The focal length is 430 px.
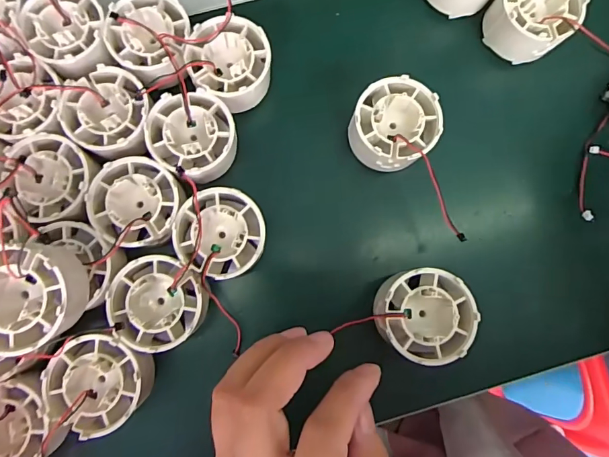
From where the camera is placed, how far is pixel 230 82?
0.26 meters

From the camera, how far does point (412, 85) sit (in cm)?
26.3

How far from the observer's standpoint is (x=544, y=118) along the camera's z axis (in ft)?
1.02

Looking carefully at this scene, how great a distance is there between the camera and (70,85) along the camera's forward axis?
0.25m

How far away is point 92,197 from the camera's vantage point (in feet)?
0.80

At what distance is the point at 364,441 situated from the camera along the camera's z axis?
0.615ft

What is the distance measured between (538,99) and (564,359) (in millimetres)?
177

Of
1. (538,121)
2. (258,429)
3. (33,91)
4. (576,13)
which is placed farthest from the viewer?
(538,121)

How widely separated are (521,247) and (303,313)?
6.13 inches

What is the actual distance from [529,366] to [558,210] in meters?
0.11

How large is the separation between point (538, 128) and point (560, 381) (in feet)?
3.25

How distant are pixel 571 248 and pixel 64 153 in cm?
32.9

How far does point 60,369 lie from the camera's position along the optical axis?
0.24 meters

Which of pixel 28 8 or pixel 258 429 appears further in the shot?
pixel 28 8

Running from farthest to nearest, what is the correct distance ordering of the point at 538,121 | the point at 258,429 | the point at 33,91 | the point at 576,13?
the point at 538,121 > the point at 576,13 > the point at 33,91 > the point at 258,429

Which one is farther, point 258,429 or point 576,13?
point 576,13

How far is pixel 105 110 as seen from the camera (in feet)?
0.86

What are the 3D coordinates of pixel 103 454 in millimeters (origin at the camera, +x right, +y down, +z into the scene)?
(-123, 137, 263)

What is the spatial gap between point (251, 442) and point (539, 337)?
20.8 centimetres

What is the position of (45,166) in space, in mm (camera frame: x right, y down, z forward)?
(-163, -39, 260)

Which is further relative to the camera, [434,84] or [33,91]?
[434,84]

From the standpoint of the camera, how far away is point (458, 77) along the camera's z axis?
32.2cm

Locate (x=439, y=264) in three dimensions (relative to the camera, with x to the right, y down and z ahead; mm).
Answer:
(95, 24, 310)
